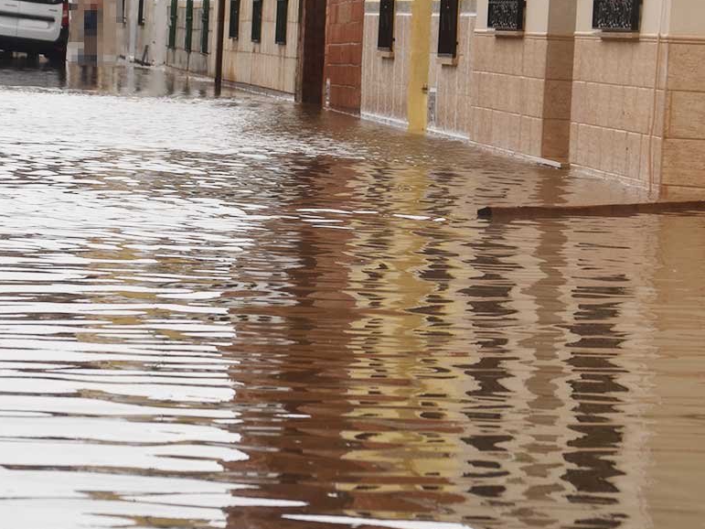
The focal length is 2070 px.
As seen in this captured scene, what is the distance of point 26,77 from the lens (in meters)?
34.1

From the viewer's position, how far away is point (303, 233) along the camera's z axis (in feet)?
33.6

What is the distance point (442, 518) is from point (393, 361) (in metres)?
2.06

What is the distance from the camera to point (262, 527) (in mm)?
4137

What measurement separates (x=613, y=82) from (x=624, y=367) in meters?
8.99

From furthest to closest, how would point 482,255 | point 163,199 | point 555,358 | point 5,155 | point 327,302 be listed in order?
point 5,155, point 163,199, point 482,255, point 327,302, point 555,358

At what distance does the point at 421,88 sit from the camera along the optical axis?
2278cm

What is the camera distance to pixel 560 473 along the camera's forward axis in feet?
15.7

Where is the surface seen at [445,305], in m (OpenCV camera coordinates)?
(0.35, 0.15, 7.73)

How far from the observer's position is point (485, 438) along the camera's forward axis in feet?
16.9

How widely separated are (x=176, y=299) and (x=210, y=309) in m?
0.27

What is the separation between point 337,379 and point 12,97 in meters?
20.4

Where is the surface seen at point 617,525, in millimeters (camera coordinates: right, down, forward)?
(546, 538, 4289)

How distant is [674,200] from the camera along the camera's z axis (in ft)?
44.4

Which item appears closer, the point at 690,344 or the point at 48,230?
the point at 690,344

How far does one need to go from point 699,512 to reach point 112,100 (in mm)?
22833

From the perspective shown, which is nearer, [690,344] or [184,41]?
[690,344]

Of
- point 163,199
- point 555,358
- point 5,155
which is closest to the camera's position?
point 555,358

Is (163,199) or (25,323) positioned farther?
(163,199)

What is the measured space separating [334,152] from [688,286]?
29.9 ft

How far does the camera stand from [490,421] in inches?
213

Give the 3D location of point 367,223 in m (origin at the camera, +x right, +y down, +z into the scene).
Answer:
(0.08, -0.22, 10.99)

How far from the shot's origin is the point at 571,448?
16.7 feet
